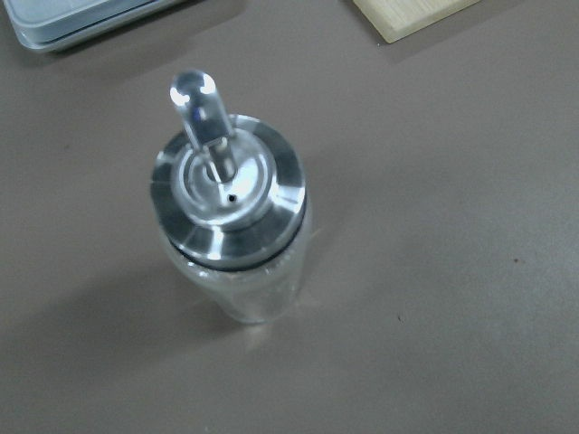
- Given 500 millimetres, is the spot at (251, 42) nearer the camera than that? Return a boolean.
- True
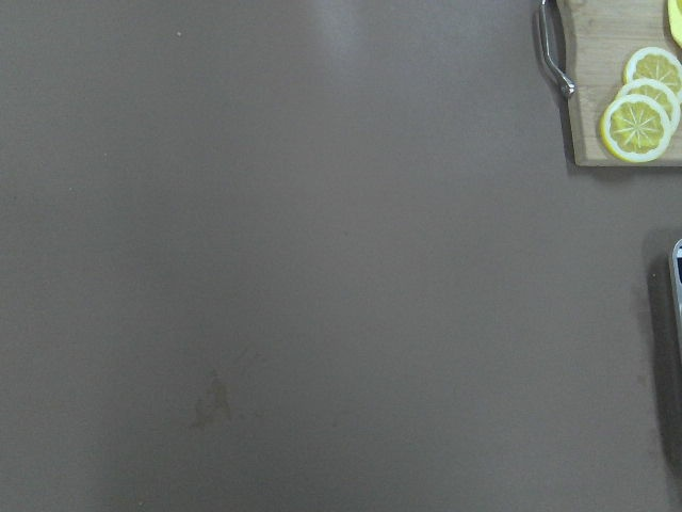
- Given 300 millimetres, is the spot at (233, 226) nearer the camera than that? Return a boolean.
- False
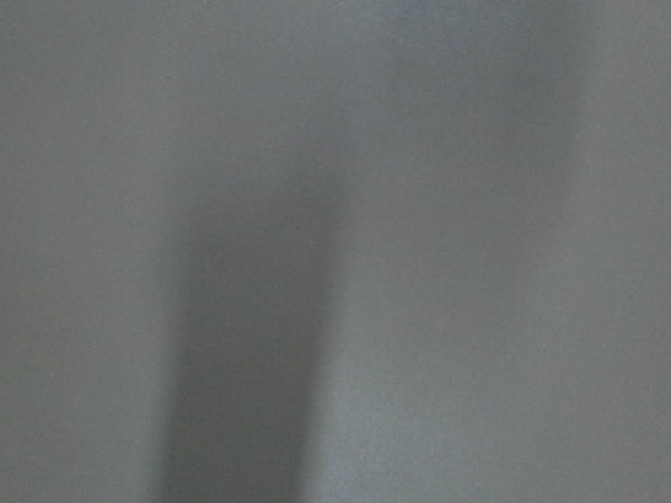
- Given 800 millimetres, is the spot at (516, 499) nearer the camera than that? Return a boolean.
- True
